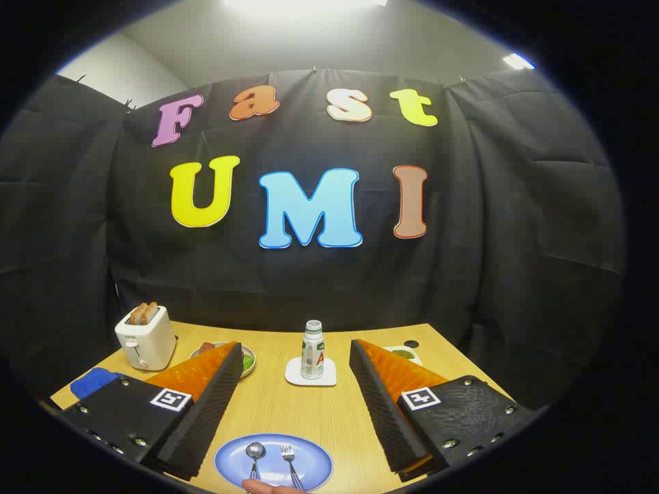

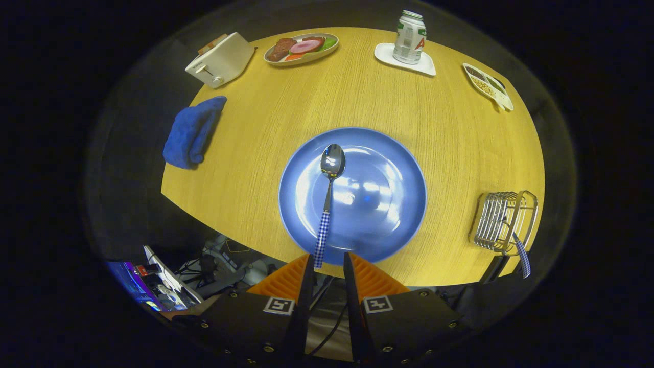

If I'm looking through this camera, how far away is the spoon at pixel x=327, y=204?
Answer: 8.9 inches.
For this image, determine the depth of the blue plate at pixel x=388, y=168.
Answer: 8.8 inches.
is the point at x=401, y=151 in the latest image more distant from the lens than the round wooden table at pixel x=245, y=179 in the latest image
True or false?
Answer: False.
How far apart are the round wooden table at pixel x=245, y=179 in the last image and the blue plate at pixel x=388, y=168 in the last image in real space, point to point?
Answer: 9.5 inches.
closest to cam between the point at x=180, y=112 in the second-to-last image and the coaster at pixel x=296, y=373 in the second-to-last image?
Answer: The coaster at pixel x=296, y=373 in the second-to-last image.
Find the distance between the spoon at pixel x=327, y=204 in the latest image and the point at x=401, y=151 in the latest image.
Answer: 5.2 inches.
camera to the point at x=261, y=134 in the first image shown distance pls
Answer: 27.5 inches.
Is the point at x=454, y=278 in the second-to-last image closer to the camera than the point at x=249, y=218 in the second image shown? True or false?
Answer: False.
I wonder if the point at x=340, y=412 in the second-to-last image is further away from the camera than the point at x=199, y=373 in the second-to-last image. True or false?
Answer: True.
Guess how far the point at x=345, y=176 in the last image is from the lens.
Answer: 9.2 inches.
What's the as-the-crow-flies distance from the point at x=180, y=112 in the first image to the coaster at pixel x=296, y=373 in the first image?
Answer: 47.8 inches.
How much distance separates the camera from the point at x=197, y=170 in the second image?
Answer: 12.4 inches.
